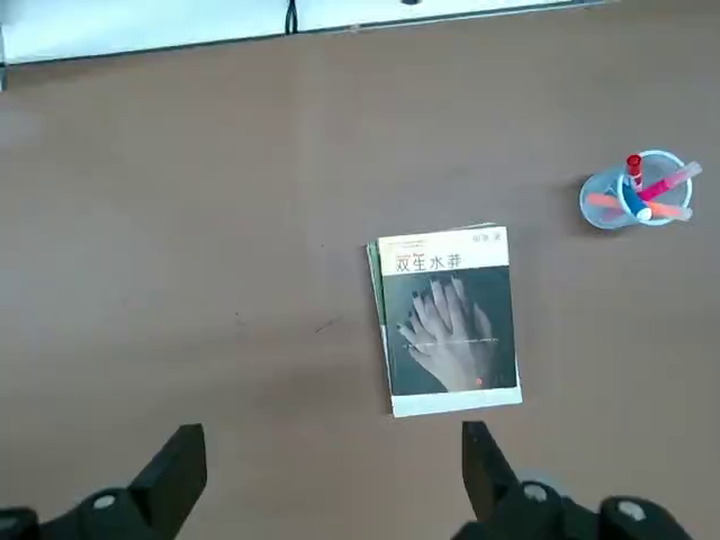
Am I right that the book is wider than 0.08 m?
Yes
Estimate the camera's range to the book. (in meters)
0.569
